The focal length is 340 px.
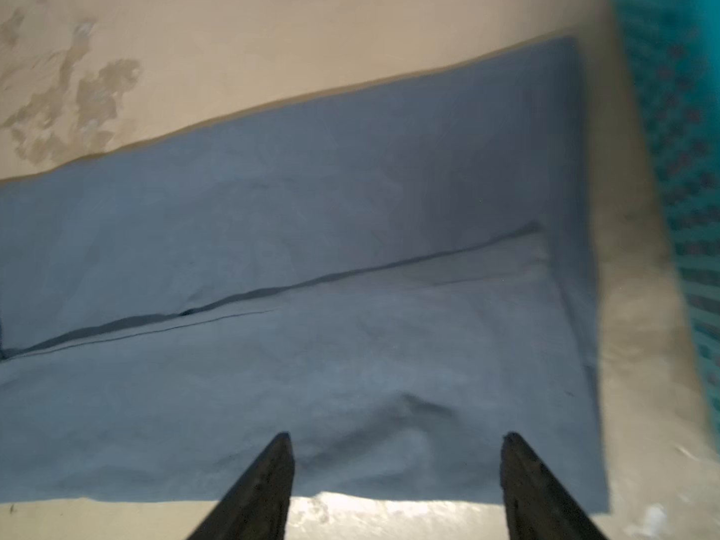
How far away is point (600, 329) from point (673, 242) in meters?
0.05

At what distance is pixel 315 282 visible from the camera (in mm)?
205

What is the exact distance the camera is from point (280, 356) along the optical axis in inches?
8.33

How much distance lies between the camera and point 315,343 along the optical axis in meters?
0.20

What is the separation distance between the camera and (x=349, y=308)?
0.20 metres

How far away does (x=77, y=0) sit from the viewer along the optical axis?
277mm

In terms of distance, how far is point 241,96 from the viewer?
228 millimetres

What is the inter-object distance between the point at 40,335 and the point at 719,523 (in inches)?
16.86

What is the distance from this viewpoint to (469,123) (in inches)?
7.09

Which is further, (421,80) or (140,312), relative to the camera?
(140,312)

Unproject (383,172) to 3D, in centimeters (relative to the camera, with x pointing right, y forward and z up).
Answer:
(1.4, 19.5, 5.3)

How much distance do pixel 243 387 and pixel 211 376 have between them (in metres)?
0.02

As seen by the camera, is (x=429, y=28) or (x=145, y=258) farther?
(x=145, y=258)

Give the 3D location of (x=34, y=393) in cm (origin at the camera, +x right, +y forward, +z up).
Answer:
(-23.6, 27.5, -8.5)

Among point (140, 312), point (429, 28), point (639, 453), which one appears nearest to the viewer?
point (639, 453)

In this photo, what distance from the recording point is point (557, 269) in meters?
0.16

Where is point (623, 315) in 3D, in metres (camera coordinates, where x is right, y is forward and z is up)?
(0.132, 0.154, -0.021)

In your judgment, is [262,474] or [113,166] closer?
[262,474]

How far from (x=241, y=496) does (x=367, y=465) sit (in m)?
0.14

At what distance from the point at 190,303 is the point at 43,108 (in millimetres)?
195

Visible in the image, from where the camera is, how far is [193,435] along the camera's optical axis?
0.23 metres

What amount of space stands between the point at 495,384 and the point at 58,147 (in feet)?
1.13

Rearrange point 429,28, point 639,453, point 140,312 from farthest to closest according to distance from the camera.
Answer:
1. point 140,312
2. point 429,28
3. point 639,453
